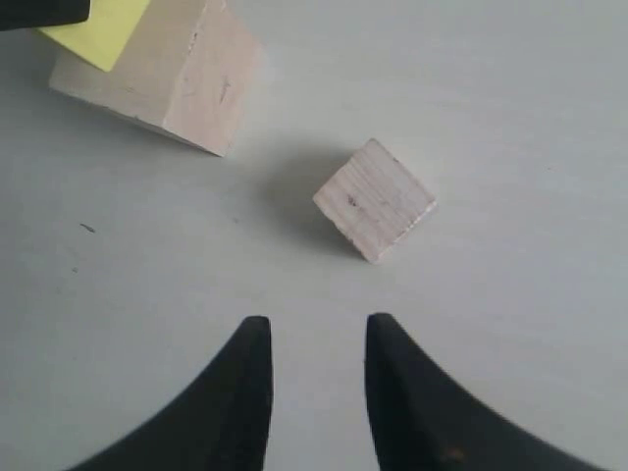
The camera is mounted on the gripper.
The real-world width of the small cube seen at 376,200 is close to 1.9 in.
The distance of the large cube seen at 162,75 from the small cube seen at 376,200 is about 5.3 in.
